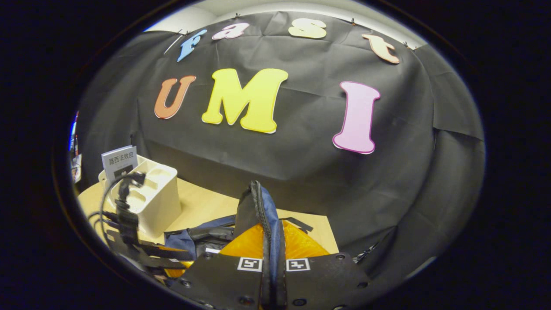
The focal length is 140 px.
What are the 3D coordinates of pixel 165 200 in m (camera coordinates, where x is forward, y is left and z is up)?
(0.318, 0.337, -0.147)

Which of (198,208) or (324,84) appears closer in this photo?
(324,84)

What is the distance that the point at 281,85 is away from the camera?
478 mm

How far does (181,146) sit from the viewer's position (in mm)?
605

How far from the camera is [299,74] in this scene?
1.504ft

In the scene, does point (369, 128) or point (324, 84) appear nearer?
point (369, 128)

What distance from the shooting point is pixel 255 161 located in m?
0.535

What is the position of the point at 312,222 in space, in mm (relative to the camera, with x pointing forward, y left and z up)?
(543, -162, -328)

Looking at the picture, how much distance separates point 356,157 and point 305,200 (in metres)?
0.285

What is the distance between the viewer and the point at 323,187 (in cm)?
52.0

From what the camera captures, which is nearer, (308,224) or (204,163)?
(308,224)

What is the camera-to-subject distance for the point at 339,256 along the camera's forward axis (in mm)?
59

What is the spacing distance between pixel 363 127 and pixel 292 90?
28.4 cm

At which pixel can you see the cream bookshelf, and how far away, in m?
(160, 201), 0.291 m

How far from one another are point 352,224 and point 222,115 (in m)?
0.807

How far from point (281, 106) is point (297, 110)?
0.206ft

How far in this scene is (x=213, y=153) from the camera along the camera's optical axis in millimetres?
570

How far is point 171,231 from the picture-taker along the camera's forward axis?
30.4 centimetres
